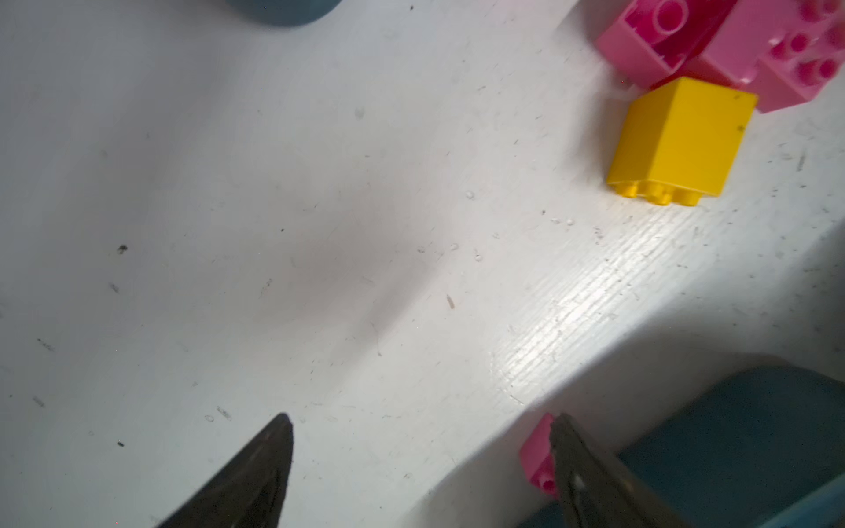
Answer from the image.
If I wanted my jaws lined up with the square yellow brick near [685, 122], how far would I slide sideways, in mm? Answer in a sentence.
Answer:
The off-center distance of the square yellow brick near [685, 122] from the gripper centerline is 111 mm to the right.
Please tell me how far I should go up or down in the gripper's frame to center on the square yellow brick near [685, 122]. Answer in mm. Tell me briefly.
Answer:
The gripper should go 79 mm up.
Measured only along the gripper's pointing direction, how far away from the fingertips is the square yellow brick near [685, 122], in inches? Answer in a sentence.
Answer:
The remaining forward travel before the fingers are even with the square yellow brick near [685, 122] is 2.8 in.
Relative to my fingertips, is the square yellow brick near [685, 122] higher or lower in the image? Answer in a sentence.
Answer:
In the image, the square yellow brick near [685, 122] appears higher than the fingertips.
